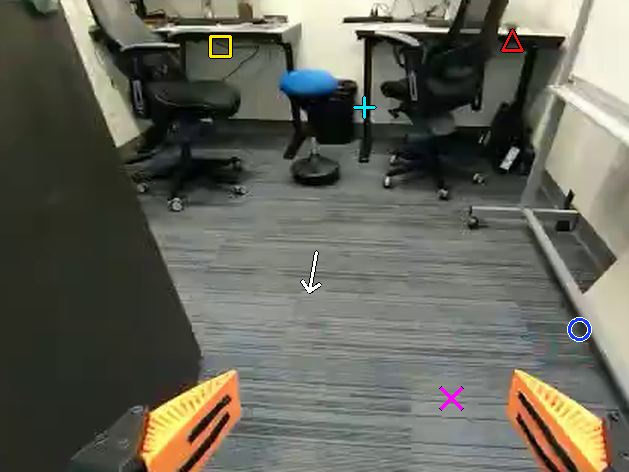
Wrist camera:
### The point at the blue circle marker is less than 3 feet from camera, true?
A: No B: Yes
A

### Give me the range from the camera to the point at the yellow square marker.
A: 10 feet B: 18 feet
A

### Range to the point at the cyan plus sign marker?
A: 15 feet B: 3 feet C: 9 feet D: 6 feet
C

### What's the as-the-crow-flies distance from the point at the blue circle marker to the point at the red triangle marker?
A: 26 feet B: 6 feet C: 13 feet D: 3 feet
B

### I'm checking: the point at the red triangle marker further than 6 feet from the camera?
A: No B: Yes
B

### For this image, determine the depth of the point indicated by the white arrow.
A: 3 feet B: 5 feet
B

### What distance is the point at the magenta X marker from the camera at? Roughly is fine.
3 feet

